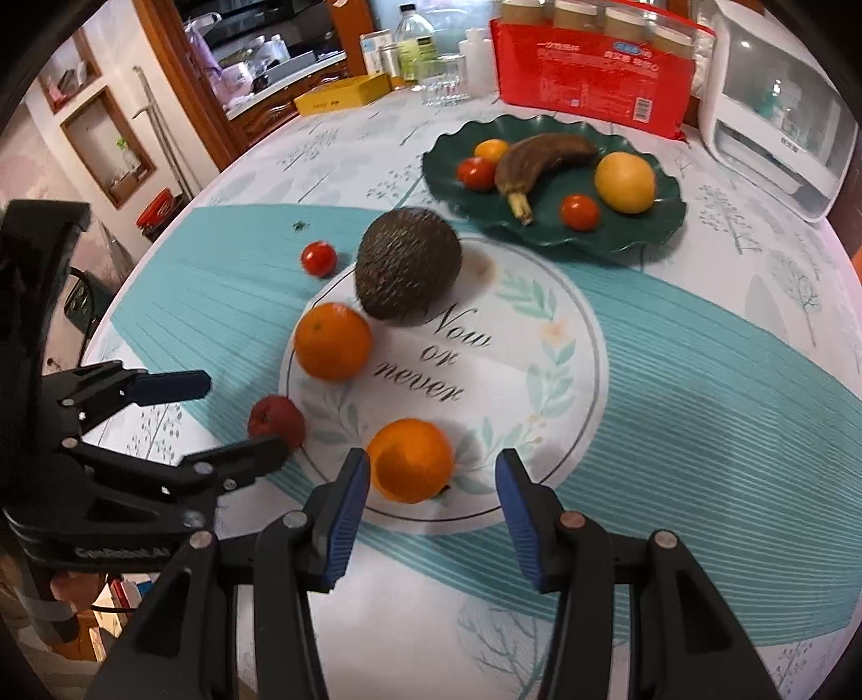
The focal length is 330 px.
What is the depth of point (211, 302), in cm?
25.6
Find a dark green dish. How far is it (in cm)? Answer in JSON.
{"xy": [618, 232], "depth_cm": 20.7}
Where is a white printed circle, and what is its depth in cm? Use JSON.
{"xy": [507, 363], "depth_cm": 18.2}
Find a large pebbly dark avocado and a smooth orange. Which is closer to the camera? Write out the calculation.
Large pebbly dark avocado: at (408, 261), depth: about 16.8 cm
Smooth orange: at (411, 455), depth: about 13.2 cm
Comparison: 13.2 < 16.8
Closer to the camera: smooth orange
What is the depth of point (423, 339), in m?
0.198
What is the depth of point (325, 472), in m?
0.170
